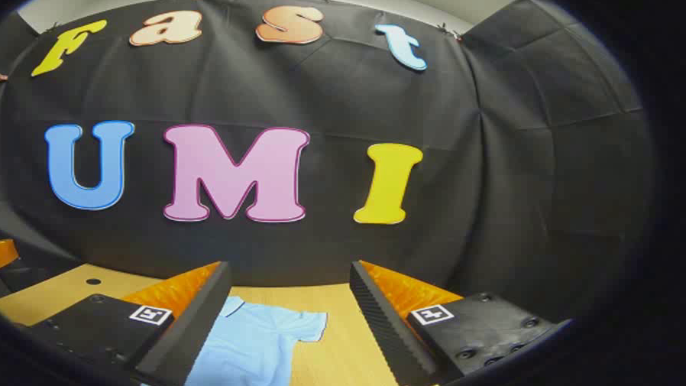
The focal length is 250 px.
From where the picture was taken, the spot at pixel (377, 27) is about 26.4 inches away.
The depth at the spot at pixel (82, 138) is 13.9 inches.
Between the spot at pixel (148, 97) and the spot at pixel (449, 80), the lens is nearest to the spot at pixel (148, 97).
